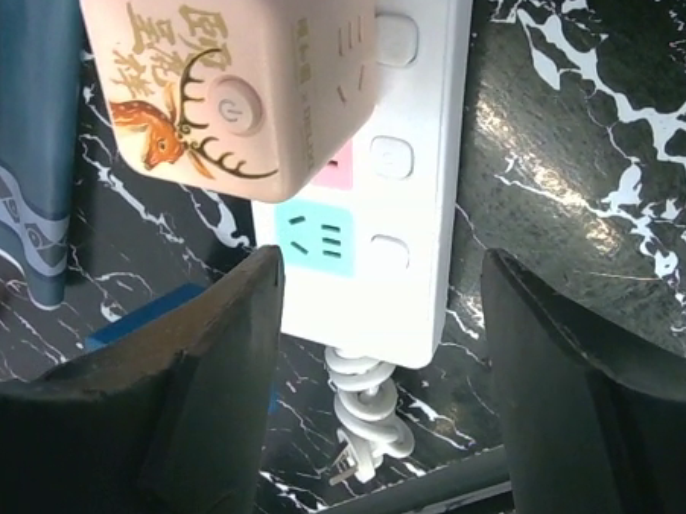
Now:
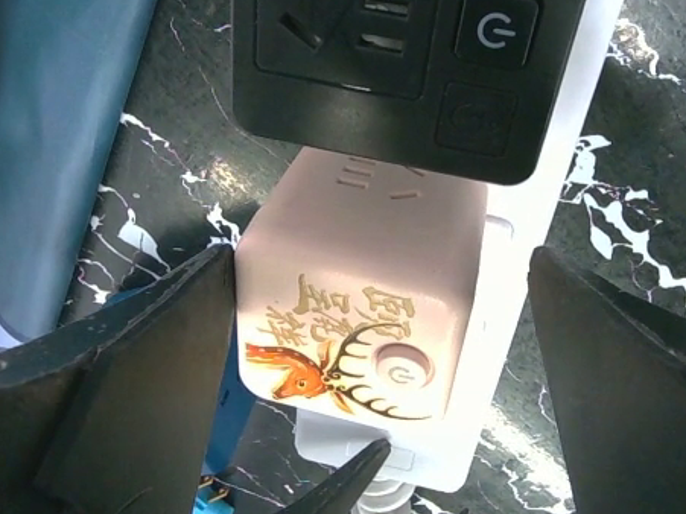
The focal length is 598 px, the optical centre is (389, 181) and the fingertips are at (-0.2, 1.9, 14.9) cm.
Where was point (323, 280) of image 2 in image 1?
[147, 6]
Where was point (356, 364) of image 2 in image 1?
[198, 110]
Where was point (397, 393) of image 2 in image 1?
[240, 142]
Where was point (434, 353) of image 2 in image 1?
[256, 81]
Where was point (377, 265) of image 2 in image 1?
out of view
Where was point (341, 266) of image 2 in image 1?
out of view
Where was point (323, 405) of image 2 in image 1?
[187, 172]
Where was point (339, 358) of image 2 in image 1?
[183, 104]
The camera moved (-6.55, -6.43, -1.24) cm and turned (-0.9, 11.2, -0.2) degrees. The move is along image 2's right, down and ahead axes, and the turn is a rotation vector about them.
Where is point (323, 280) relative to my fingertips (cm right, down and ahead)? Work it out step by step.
Match in image 1: (147, 6)
Lens distortion: small
Without the rotation = (147, 6) rotated by (0.9, -11.2, 0.2) degrees = (-4, -25)
Disparity in x = -4 − 323 = -327 px
Pixels from centre = -4 − 389 = -393 px
Depth = (focal length × move right − pixels from centre × move ahead) / disparity = (598 × (-6.55) − (-393) × (-1.24)) / (-327) = (-3916.9 − 487.32) / (-327) = -4404.22 / (-327) = 13.5 cm
Right of the camera = (x − centre x) × depth / focal length = (323 − 389) × 13.5 / 598 = -1.5 cm
Down from the camera = (y − centre y) × depth / focal length = (280 − 181) × 13.5 / 598 = 2.2 cm
Offset = (right, down, depth) − fingertips = (-1.5, 2.2, 13.5) − (-0.2, 1.9, 14.9) = (-1.3, 0.3, -1.4) cm
Between the fingers? yes
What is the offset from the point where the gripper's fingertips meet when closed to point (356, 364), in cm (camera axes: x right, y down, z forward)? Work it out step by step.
Match in image 1: (198, 110)
Lens distortion: small
Without the rotation = (198, 110) rotated by (0.9, -11.2, 0.2) degrees = (58, 93)
Disparity in x = 58 − 356 = -298 px
Pixels from centre = 58 − 389 = -331 px
Depth = (focal length × move right − pixels from centre × move ahead) / disparity = (598 × (-6.55) − (-331) × (-1.24)) / (-298) = (-3916.9 − 410.44) / (-298) = -4327.34 / (-298) = 14.5 cm
Right of the camera = (x − centre x) × depth / focal length = (356 − 389) × 14.5 / 598 = -0.8 cm
Down from the camera = (y − centre y) × depth / focal length = (364 − 181) × 14.5 / 598 = 4.4 cm
Offset = (right, down, depth) − fingertips = (-0.8, 4.4, 14.5) − (-0.2, 1.9, 14.9) = (-0.6, 2.5, -0.4) cm
Between the fingers? maybe
